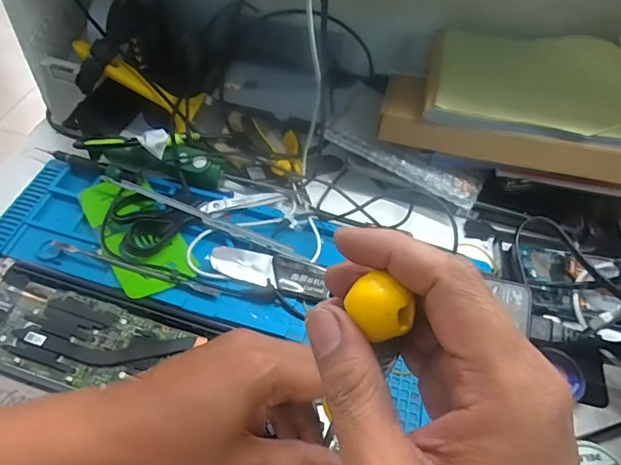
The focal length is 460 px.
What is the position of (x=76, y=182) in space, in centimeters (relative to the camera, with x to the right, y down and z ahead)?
(-25.8, -5.6, 48.9)

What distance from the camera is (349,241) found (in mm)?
186

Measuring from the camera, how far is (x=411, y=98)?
46.8 centimetres

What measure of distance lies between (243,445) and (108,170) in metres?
0.333

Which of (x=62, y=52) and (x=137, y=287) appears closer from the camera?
(x=137, y=287)

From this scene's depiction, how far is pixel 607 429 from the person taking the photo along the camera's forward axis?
0.383m

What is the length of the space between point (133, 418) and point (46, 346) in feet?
0.536

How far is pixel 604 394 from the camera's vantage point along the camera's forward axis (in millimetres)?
404

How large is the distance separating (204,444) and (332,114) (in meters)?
0.366

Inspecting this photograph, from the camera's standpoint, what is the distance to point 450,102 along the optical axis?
1.425 ft

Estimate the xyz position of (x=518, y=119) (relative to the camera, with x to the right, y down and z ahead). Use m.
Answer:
(0.182, -0.100, 0.426)

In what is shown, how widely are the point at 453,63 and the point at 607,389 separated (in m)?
0.321

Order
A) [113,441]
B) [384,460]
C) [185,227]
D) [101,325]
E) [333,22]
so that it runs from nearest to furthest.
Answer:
1. [384,460]
2. [113,441]
3. [101,325]
4. [185,227]
5. [333,22]

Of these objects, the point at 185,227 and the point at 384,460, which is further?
the point at 185,227

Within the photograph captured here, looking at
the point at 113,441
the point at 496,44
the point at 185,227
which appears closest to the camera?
the point at 113,441

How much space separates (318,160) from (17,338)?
35.6cm

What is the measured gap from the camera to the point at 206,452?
0.781 feet

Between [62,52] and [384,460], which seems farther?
[62,52]

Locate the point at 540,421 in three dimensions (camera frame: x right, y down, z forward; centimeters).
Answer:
(6.7, 5.5, 14.2)

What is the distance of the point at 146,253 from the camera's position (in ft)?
1.377

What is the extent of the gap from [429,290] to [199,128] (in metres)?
0.386

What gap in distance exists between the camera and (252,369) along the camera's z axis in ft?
0.802

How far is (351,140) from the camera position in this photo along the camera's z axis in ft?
1.597
